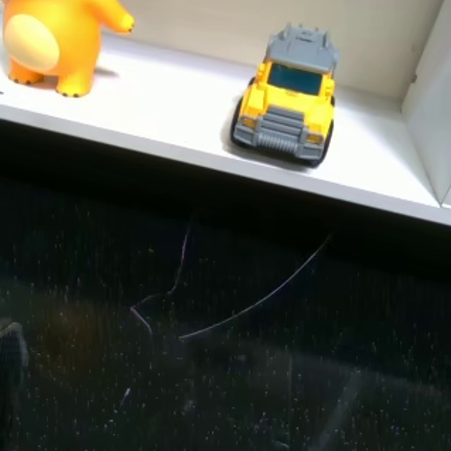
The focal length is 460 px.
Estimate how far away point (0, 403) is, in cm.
9.0
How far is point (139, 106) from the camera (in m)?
0.336
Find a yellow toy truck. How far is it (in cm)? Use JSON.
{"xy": [284, 109], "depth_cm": 27.2}
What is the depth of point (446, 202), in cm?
29.0
